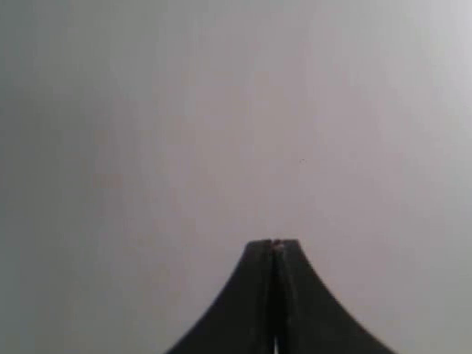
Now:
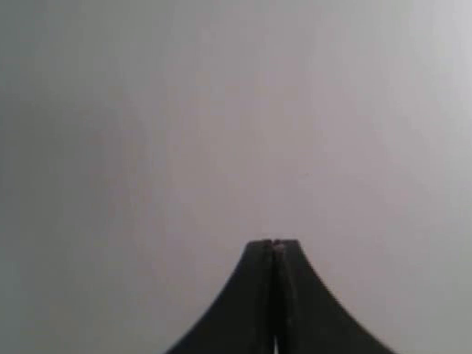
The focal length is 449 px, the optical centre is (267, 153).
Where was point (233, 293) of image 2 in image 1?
on the gripper
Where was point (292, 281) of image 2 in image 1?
on the gripper
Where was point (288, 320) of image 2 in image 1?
on the gripper
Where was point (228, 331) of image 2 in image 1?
on the gripper
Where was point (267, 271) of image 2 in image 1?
on the gripper
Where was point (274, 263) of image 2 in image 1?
on the gripper
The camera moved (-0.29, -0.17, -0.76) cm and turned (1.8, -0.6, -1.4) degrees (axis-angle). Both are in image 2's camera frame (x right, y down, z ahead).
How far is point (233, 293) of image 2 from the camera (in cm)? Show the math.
Match in image 1: it moves with the camera, so can't triangulate
Estimated depth ≈ 8.8 cm
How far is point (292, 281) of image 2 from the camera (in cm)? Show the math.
Match in image 1: it moves with the camera, so can't triangulate
Estimated depth ≈ 9.2 cm
